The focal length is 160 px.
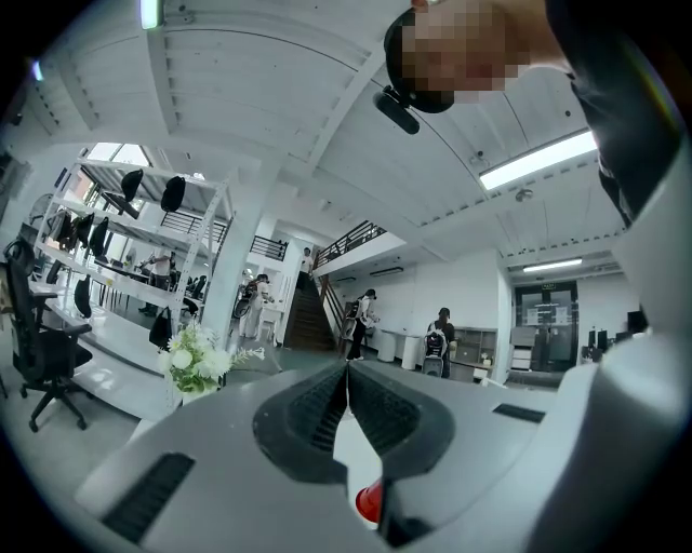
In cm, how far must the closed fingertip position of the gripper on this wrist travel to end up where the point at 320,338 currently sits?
379.0

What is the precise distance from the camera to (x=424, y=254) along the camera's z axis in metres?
3.239

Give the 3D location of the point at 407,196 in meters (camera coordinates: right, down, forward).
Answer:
(0.819, -1.091, 1.895)

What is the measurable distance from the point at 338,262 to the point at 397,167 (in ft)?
10.325

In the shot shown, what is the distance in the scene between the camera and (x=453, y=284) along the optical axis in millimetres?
2830

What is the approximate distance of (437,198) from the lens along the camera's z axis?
5.887ft

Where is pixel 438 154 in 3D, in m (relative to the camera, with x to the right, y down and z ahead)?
(0.930, -1.233, 1.234)

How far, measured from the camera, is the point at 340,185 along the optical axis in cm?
183.0

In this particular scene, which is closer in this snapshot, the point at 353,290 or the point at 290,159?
the point at 290,159

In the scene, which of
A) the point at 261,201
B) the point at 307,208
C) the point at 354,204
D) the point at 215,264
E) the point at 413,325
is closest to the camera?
the point at 215,264

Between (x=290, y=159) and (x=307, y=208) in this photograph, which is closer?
(x=290, y=159)

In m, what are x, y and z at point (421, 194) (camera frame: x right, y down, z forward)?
(0.980, -1.082, 1.816)

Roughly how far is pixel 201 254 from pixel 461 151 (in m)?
2.484

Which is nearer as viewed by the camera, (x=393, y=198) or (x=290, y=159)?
(x=290, y=159)

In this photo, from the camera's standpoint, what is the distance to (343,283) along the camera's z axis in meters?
5.251

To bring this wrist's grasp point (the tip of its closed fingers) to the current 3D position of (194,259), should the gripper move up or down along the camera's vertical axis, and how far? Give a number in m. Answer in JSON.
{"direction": "up", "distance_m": 0.176}

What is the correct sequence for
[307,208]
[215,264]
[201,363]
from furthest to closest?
[307,208]
[215,264]
[201,363]

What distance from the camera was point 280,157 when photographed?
1.497 meters

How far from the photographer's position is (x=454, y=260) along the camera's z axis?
291.2 cm

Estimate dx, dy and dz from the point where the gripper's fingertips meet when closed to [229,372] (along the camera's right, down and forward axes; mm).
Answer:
(-967, 724, 988)

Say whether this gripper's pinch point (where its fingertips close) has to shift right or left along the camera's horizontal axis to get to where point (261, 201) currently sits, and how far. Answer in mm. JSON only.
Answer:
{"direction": "left", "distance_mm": 811}

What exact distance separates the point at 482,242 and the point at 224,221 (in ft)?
11.918

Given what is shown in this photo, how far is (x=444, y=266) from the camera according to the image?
3.070m

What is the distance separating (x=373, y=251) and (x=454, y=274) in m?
1.713

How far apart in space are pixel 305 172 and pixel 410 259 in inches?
116.21

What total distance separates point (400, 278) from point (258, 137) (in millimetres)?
3875

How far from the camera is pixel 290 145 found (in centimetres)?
143.1
